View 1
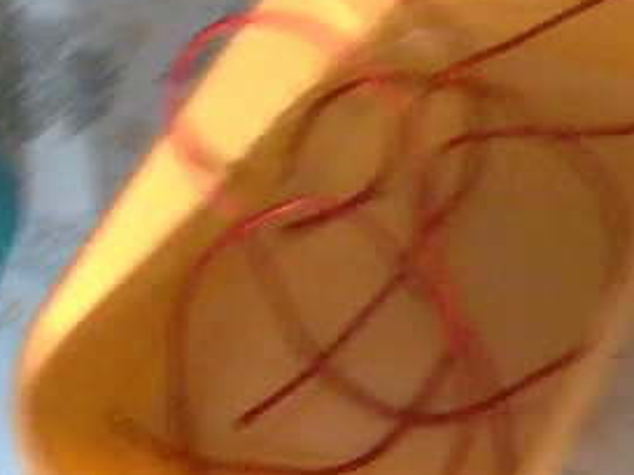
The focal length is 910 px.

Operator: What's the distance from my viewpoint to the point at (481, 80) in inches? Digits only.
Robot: 14.2
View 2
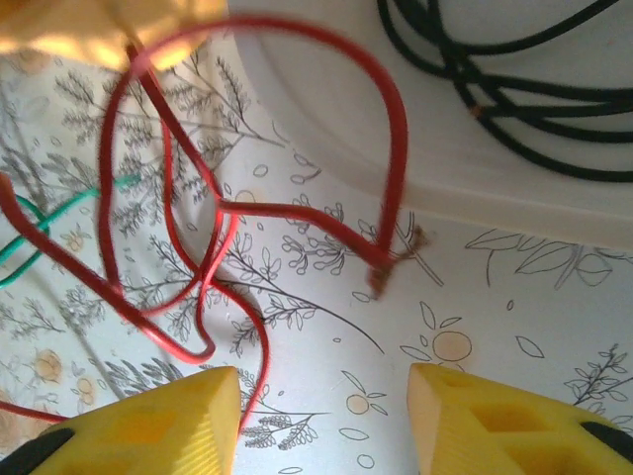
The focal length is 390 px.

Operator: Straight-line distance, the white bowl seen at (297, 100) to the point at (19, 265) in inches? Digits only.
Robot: 6.8
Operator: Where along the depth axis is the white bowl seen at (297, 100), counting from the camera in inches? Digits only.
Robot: 5.7
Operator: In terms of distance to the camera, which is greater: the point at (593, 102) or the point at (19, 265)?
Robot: point at (19, 265)
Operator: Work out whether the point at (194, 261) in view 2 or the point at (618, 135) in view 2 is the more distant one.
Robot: point at (194, 261) in view 2
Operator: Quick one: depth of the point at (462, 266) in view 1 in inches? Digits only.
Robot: 12.8
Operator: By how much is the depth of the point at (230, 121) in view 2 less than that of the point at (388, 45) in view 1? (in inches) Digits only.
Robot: 8.7
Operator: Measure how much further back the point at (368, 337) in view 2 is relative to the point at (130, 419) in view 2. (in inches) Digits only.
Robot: 2.9
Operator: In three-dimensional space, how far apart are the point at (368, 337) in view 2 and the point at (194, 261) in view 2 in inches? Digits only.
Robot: 3.1
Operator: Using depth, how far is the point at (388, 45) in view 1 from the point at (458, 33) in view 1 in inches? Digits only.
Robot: 1.1
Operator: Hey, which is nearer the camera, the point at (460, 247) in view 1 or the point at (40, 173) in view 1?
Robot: point at (460, 247) in view 1
